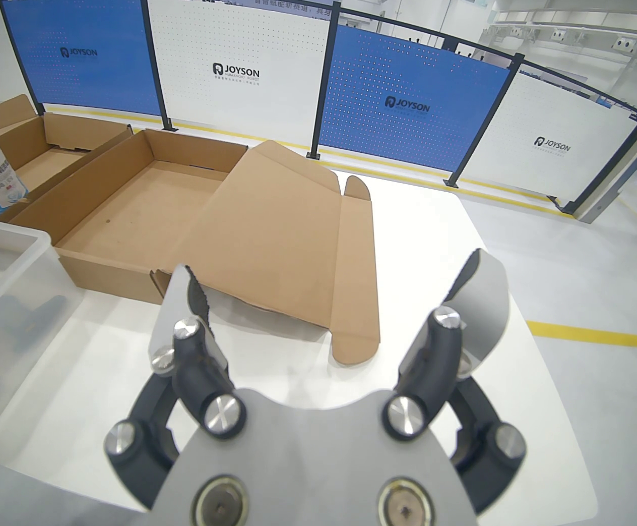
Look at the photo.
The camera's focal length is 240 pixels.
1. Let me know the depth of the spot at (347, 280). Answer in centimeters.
35.3
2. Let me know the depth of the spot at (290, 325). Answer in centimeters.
30.1
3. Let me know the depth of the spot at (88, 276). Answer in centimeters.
26.5
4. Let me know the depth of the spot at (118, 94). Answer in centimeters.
211.5
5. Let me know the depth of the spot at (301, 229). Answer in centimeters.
37.5
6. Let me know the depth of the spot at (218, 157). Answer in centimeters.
47.1
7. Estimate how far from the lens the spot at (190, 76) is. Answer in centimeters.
200.6
